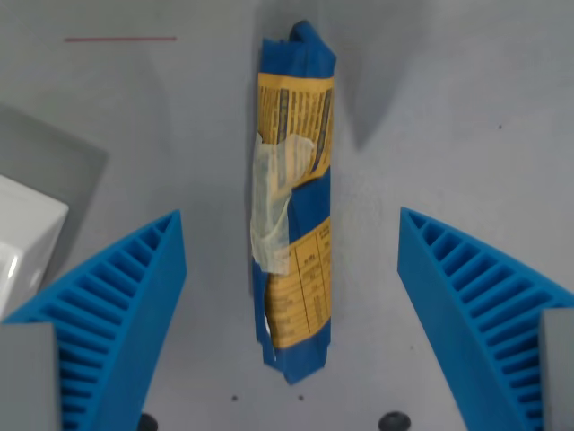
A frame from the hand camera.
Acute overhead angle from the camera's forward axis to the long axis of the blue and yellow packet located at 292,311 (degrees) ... 2
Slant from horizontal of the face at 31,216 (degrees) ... 88
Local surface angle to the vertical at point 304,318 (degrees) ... 56
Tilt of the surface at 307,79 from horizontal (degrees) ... 8
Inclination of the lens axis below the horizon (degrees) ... 67
